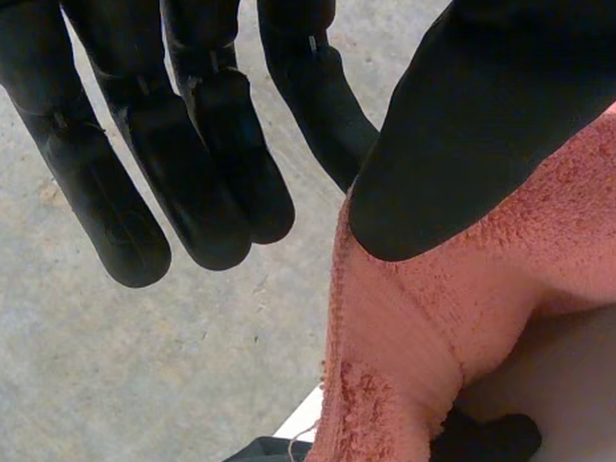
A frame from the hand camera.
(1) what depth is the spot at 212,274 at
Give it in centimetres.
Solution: 65
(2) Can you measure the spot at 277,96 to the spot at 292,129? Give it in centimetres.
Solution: 5
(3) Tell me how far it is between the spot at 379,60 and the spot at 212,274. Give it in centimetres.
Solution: 36
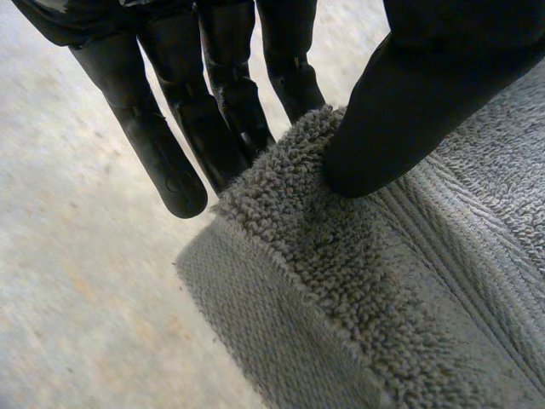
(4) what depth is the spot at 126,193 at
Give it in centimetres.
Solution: 73
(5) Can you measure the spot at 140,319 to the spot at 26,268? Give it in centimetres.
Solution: 25
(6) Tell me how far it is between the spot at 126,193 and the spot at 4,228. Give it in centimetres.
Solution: 24
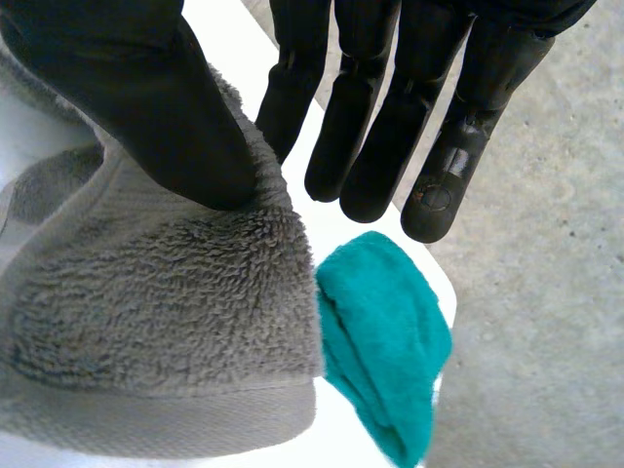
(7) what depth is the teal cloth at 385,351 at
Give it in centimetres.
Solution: 33
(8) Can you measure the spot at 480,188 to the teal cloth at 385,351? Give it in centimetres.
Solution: 41
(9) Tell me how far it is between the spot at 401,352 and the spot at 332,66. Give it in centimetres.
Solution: 52
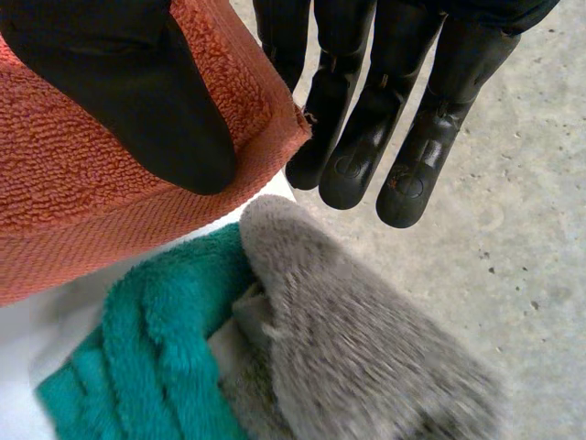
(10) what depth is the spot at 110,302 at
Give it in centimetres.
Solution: 14
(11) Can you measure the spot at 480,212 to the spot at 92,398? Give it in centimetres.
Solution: 48
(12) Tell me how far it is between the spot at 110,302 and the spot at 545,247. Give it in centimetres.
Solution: 52
